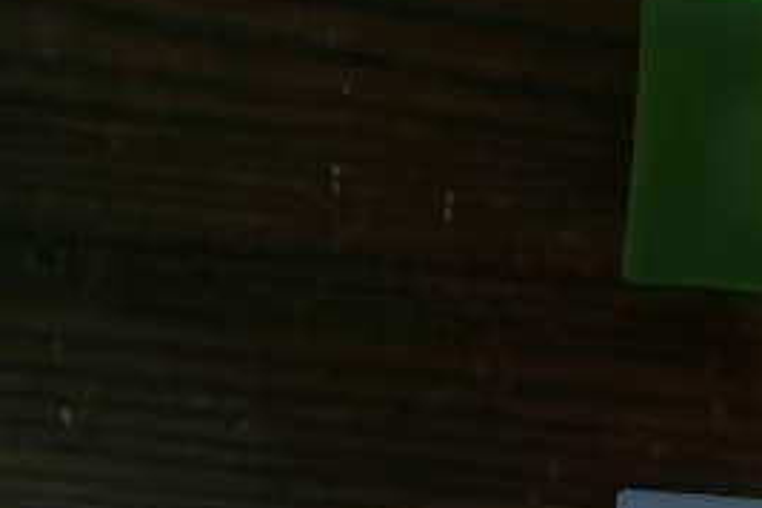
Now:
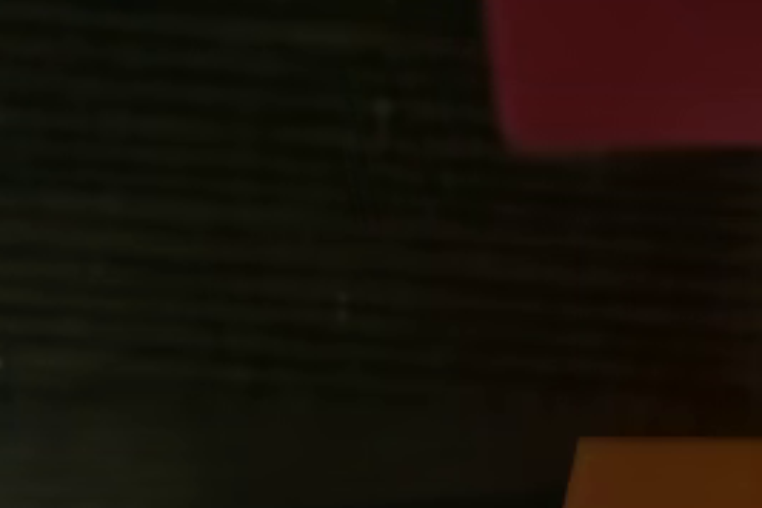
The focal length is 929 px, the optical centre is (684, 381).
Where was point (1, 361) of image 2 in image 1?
out of view
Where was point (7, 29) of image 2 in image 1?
out of view
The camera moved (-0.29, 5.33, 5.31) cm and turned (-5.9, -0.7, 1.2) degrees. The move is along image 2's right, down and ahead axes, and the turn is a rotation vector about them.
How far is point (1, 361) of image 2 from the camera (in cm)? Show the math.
Match in image 1: out of view, so can't triangulate
Depth by eye ≈ 9.1 cm
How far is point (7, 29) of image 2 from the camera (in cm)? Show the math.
Match in image 1: out of view, so can't triangulate
Depth by eye ≈ 7.8 cm
